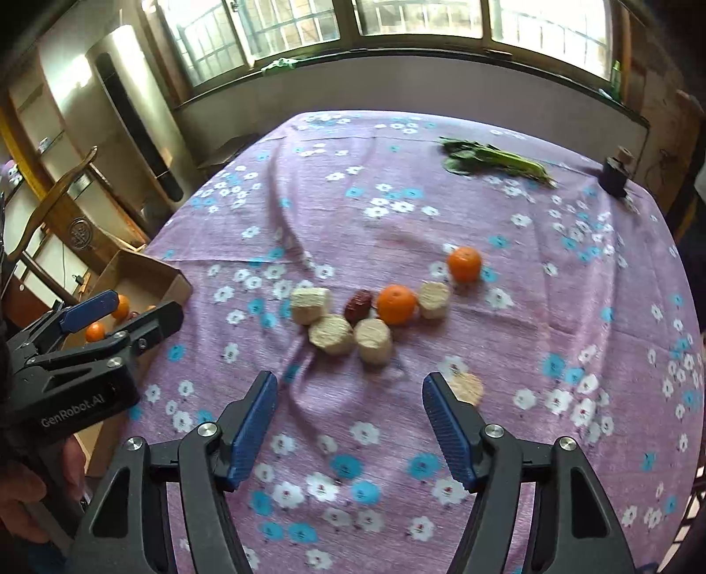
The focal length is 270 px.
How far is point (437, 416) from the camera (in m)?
0.094
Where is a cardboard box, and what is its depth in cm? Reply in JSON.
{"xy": [148, 281], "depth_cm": 32.5}
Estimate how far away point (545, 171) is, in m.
0.294
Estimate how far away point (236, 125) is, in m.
1.326
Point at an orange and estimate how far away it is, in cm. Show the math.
Position in the image: (396, 301)
Edges: (377, 304), (416, 304)
Size in the image = 416 - 377 = 39 px
Actual size: about 3.3 cm
Distance from the camera = focal length * actual size / size in the image = 270 * 3.3 / 39 = 22.8 cm
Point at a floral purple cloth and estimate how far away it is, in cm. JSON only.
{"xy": [577, 331], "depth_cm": 19.1}
